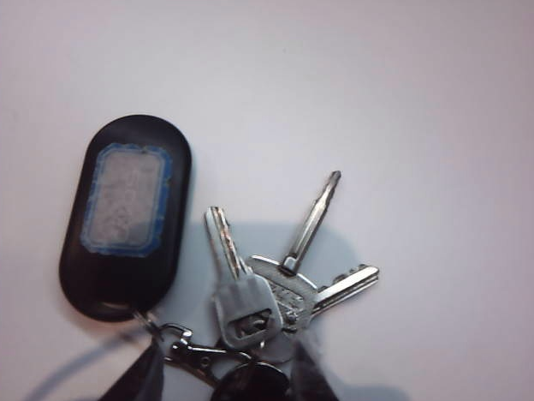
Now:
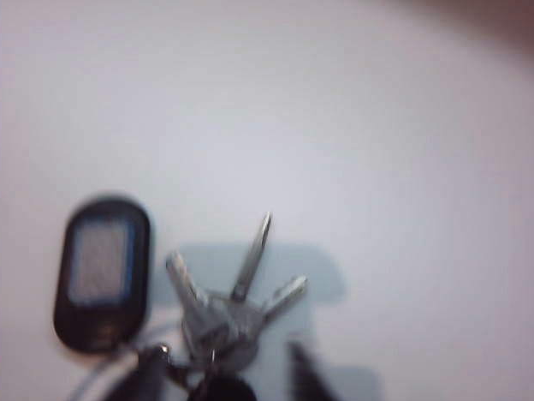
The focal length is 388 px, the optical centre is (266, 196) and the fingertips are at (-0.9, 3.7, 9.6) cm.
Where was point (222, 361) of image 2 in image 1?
[259, 353]
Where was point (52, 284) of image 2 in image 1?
[63, 221]
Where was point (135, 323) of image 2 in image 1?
[161, 287]
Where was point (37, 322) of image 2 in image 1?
[40, 268]
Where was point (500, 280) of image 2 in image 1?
out of view
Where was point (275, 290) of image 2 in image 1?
[336, 276]
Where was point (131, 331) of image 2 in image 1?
[155, 296]
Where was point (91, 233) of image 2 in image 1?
[118, 158]
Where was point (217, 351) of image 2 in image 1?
[254, 340]
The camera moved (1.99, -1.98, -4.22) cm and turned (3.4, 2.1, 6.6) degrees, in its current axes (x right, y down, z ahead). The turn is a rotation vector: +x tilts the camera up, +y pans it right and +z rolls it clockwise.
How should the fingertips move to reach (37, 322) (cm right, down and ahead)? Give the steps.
Match in image 1: (40, 268)
Lens distortion: small
Without the rotation = (40, 268) rotated by (-3.4, -2.1, -6.6) degrees = (29, 321)
Disparity in x = 29 - 37 = -8 px, too small to triangulate
Estimated depth ~ 16.0 cm
Right of the camera = (x - centre x) * depth / focal length = (37 - 266) * 16.0 / 388 = -9.4 cm
Down from the camera = (y - centre y) * depth / focal length = (322 - 196) * 16.0 / 388 = 5.2 cm
Offset = (right, down, depth) - fingertips = (-9.4, 5.2, 16.0) - (-0.9, 3.7, 9.6) = (-8.5, 1.5, 6.4) cm
Would the fingertips close on that exact spot? no
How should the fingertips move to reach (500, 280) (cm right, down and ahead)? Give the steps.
Match in image 1: out of view, so can't triangulate
Estimated depth ~ 19.2 cm
Right of the camera = (x - centre x) * depth / focal length = (500 - 266) * 19.2 / 388 = 11.6 cm
Down from the camera = (y - centre y) * depth / focal length = (280 - 196) * 19.2 / 388 = 4.2 cm
Offset = (right, down, depth) - fingertips = (11.6, 4.2, 19.2) - (-0.9, 3.7, 9.6) = (12.5, 0.5, 9.6) cm
Would the fingertips close on that exact spot? no
